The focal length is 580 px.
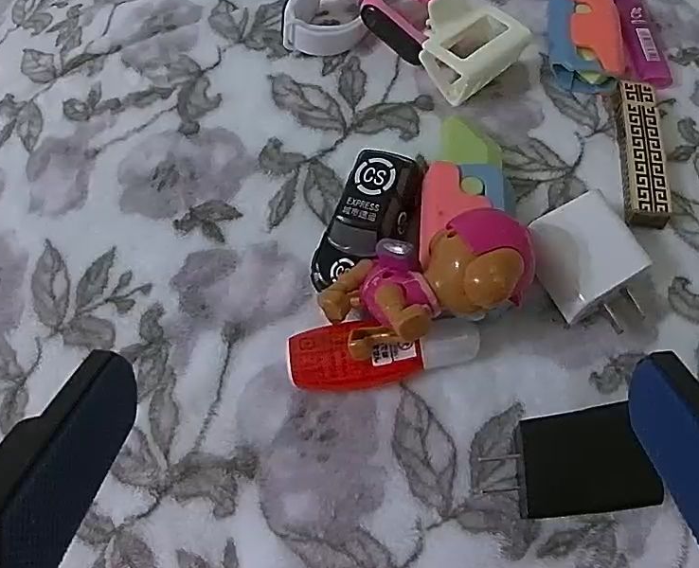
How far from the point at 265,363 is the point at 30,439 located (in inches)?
6.63

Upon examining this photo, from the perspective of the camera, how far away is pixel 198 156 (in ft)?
0.98

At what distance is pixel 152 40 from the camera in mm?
341

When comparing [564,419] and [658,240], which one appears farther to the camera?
[658,240]

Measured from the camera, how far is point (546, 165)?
0.880 ft

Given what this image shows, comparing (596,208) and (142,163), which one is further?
(142,163)

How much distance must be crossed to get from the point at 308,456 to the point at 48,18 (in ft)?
1.24

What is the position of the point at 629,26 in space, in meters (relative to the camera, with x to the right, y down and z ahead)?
(0.162, -0.144, 0.284)

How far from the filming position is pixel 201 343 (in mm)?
256

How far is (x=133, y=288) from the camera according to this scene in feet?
0.89

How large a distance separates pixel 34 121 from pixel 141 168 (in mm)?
104

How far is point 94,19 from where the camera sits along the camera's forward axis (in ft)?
1.19

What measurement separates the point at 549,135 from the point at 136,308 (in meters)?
0.22

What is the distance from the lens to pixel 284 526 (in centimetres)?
21.9

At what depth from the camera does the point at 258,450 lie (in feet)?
0.77

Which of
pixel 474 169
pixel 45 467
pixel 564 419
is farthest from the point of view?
pixel 474 169

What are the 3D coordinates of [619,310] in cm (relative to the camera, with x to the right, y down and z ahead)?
(11.7, 1.4, 23.5)

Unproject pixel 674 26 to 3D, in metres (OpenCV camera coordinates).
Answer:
(0.201, -0.152, 0.292)

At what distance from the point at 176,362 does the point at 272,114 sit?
0.14 m

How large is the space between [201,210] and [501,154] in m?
0.15

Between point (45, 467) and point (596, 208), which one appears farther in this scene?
point (596, 208)

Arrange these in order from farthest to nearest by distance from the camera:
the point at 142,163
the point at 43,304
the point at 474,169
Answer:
1. the point at 142,163
2. the point at 43,304
3. the point at 474,169

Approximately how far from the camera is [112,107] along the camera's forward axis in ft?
1.06
